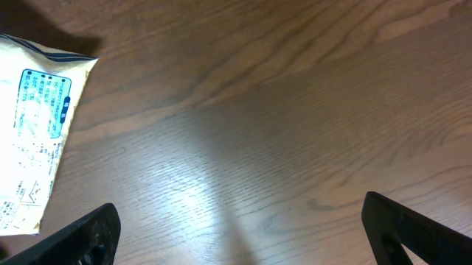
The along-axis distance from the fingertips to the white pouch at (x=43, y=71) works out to 12 cm.
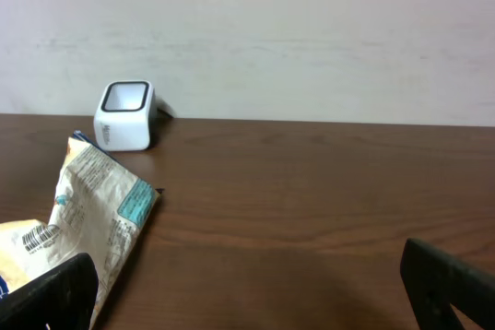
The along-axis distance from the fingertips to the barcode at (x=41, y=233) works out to 10 cm.
